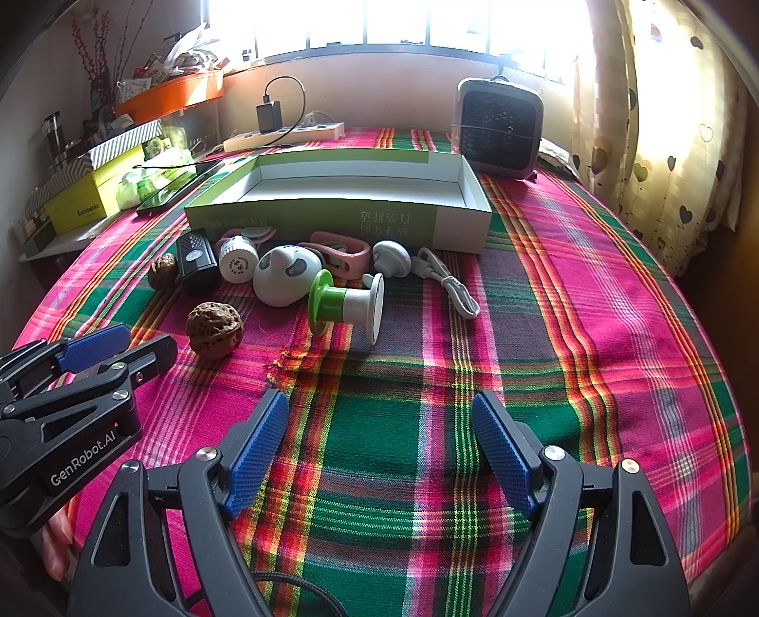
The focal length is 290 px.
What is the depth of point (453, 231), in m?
0.19
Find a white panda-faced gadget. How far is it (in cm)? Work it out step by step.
Location: (285, 275)
Edge pixels: (268, 305), (300, 245)
Apparent size = sqrt((300 - 268)^2 + (305 - 245)^2) = 68 px
Physical size ≈ 4.0 cm
Depth = focal length * physical size / apparent size = 290 * 4.0 / 68 = 17.1 cm
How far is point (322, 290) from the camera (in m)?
0.13
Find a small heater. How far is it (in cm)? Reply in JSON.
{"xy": [498, 128], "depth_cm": 28.3}
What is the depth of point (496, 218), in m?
0.24
